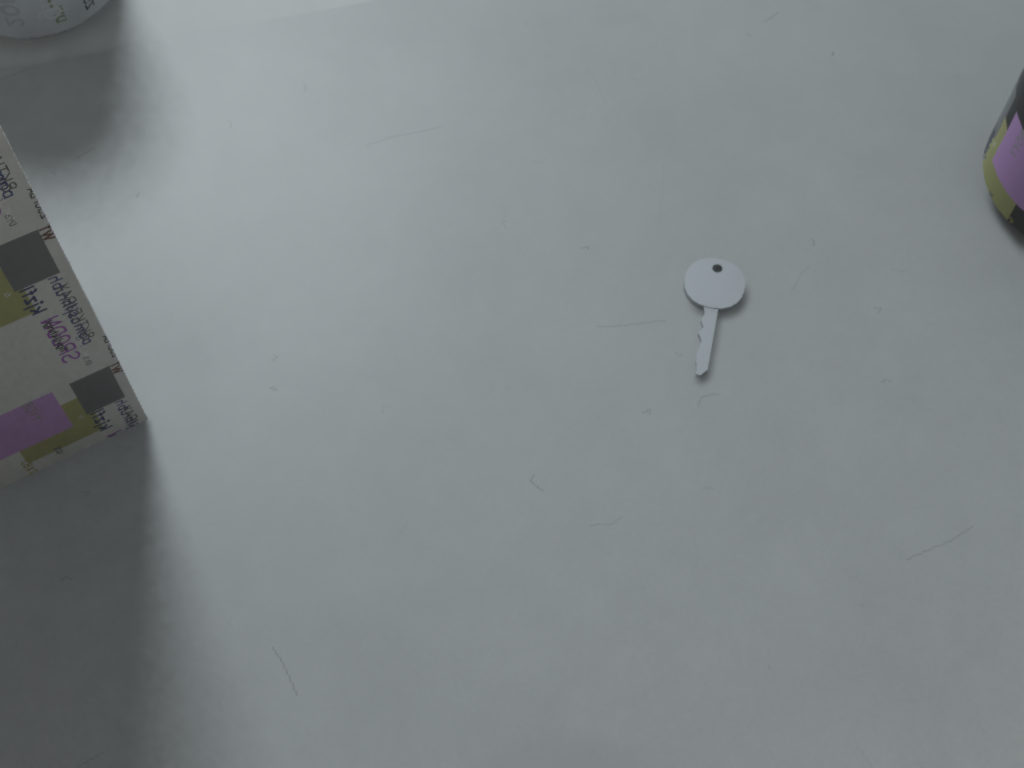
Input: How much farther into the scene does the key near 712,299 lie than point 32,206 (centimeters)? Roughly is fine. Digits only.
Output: 14
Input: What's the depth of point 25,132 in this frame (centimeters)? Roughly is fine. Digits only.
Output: 54
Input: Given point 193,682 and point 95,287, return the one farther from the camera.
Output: point 95,287
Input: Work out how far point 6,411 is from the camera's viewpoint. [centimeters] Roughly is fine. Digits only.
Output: 43
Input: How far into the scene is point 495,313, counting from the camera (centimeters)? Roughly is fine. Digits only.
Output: 50
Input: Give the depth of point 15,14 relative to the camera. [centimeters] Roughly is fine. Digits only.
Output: 55
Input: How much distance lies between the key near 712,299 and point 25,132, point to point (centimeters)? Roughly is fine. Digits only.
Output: 30
